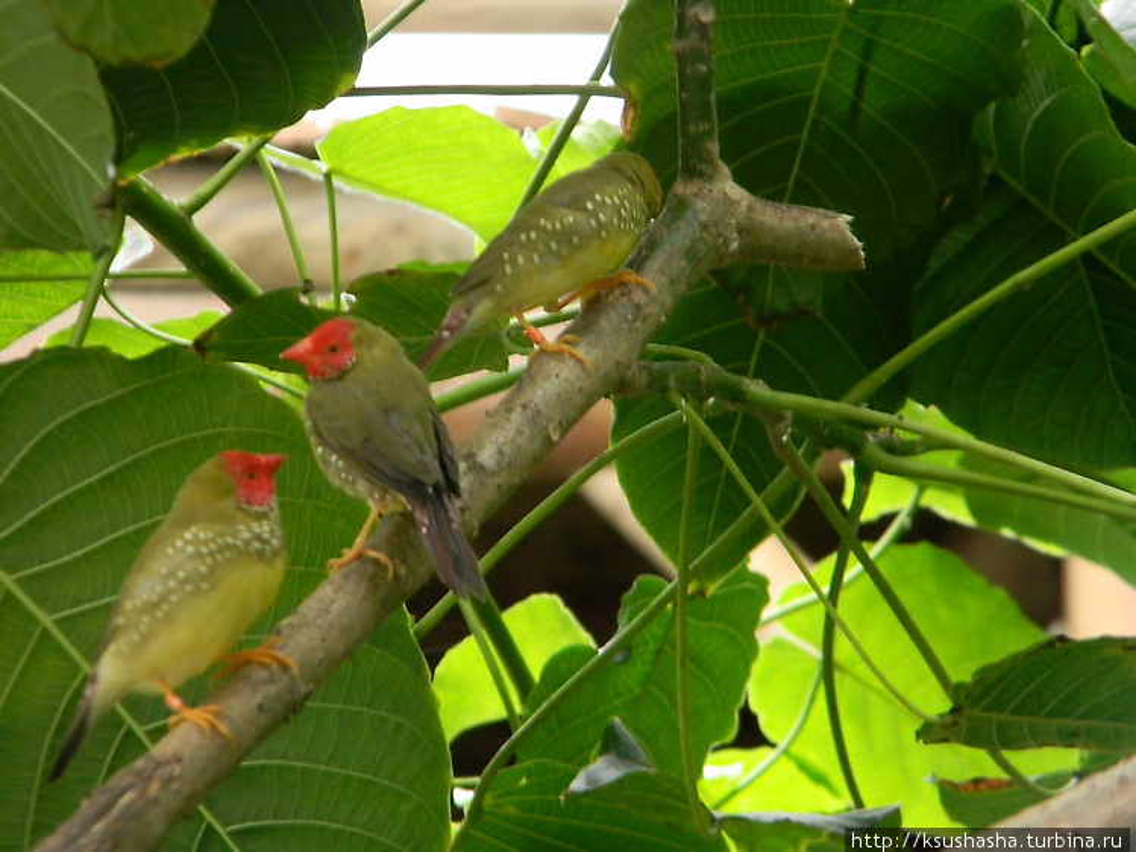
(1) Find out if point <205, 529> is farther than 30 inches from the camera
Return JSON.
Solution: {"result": false}
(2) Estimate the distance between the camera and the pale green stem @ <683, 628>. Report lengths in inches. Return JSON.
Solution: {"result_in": 22.5}
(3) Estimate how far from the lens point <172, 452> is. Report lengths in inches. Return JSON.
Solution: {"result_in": 23.1}
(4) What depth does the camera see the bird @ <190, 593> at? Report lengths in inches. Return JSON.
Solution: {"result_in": 19.4}
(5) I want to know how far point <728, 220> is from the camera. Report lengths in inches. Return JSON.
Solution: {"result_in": 23.4}
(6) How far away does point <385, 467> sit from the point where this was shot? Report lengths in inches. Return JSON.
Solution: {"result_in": 21.0}
